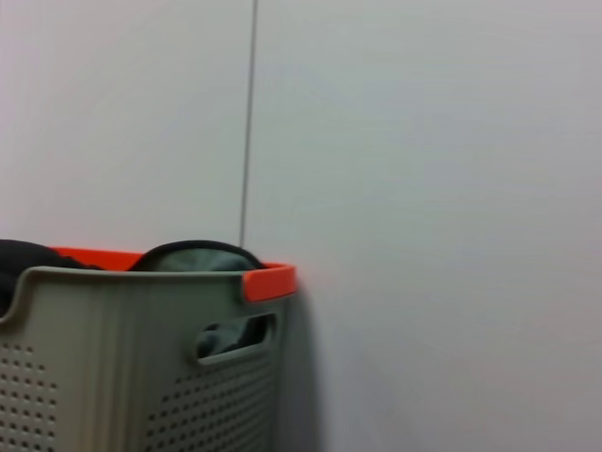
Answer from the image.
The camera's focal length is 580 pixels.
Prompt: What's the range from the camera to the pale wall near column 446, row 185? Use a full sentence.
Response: The estimated depth of the pale wall near column 446, row 185 from the camera is 52.1 cm.

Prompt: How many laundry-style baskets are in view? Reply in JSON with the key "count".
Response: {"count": 1}

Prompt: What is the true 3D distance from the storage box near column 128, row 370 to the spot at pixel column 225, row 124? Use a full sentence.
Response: distance from the storage box near column 128, row 370 to the spot at pixel column 225, row 124 is roughly 32.8 cm

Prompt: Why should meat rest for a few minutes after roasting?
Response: Resting helps the meat keep more of its juices when it is cut.

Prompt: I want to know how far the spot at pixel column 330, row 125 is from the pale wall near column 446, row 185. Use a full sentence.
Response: Taking depth into account, the spot at pixel column 330, row 125 and the pale wall near column 446, row 185 are 13.1 cm apart.

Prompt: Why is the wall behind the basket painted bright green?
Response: It isn't green; it's white or pale grey.

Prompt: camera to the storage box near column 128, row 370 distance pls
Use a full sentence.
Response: The photo places the storage box near column 128, row 370 at a depth of 37.6 cm.

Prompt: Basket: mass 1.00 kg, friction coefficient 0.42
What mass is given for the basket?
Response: 1.00 kg

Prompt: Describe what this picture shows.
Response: A grey plastic basket with small holes and a red-orange rim holds dark items in front of a pale wall with a thin vertical line.

